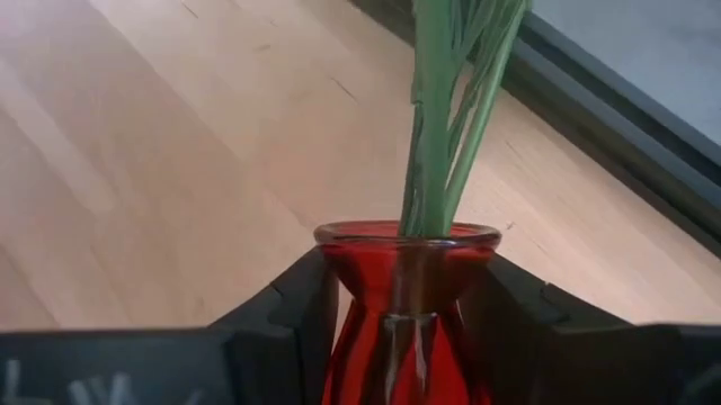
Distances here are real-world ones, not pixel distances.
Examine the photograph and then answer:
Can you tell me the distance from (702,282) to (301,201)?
129 mm

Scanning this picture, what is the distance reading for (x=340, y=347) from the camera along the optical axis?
0.281 ft

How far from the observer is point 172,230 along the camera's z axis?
0.404 feet

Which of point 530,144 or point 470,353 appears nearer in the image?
point 470,353

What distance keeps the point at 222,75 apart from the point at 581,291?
14.2 cm

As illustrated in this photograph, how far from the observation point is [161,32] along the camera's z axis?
13.8cm

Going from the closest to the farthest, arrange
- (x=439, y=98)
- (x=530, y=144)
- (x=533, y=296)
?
(x=533, y=296) → (x=439, y=98) → (x=530, y=144)

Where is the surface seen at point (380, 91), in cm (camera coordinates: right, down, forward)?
(0.8, -3.8, 13.0)

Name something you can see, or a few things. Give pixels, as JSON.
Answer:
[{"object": "red glass vase", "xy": [402, 326]}]

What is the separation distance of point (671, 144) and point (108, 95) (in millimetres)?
197

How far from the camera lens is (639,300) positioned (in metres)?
0.11

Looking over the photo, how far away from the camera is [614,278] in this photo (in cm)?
11.4

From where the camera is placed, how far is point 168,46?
0.14m

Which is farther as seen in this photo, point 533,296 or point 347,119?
point 347,119

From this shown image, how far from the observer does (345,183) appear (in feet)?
0.41

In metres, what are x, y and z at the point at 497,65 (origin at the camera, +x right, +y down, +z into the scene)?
(0.039, -0.038, 0.103)

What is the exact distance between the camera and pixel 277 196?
12.4 centimetres

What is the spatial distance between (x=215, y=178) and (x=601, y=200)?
5.07 inches
